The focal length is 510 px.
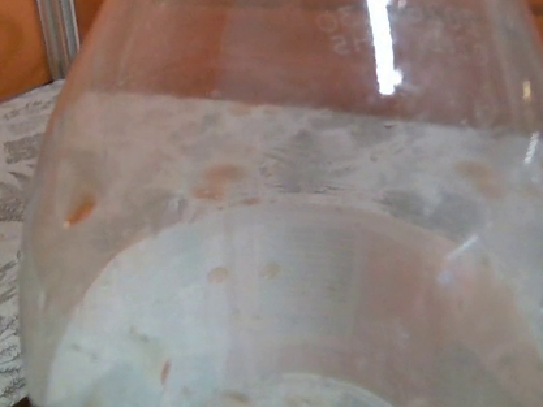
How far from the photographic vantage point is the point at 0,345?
11.09 inches

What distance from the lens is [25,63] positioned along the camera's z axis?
0.71 meters

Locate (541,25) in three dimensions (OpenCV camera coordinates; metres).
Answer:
(0.305, -0.202, 0.553)

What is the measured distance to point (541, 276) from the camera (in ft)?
1.04

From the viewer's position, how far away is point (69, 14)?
0.72 metres

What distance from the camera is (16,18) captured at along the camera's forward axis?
26.76 inches

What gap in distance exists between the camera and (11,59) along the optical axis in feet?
2.25

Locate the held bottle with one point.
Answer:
(313, 193)

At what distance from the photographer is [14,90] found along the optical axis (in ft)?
2.31

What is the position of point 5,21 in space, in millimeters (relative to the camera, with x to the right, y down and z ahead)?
(-350, -241, 665)

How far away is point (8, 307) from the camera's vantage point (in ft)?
1.01
